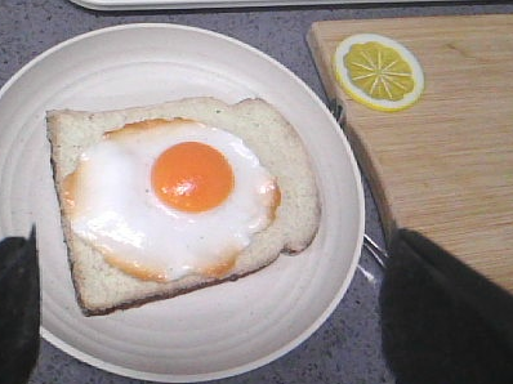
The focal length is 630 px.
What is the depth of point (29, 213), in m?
0.313
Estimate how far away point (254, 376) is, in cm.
29.5
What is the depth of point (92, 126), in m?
0.325
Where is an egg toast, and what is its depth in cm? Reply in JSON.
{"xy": [182, 195], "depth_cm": 30.9}
